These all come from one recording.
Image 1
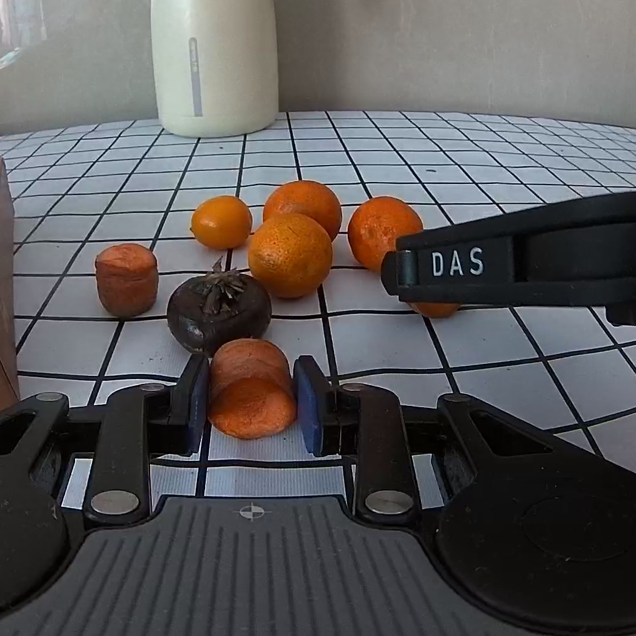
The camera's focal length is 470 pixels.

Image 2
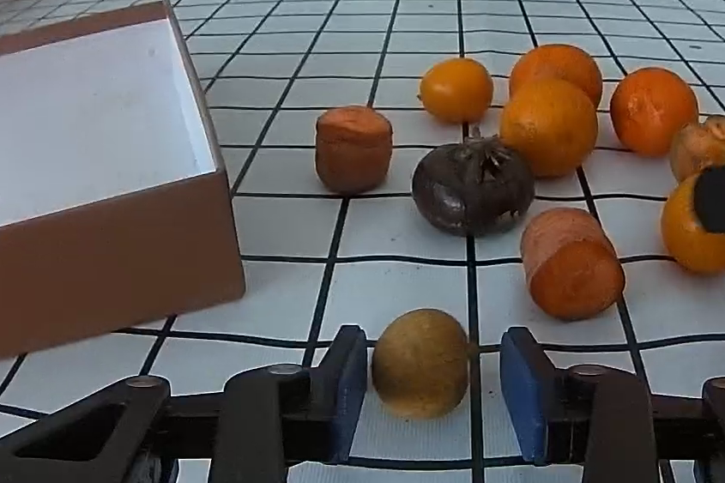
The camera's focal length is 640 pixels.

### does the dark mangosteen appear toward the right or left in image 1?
left

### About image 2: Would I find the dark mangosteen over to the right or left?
right

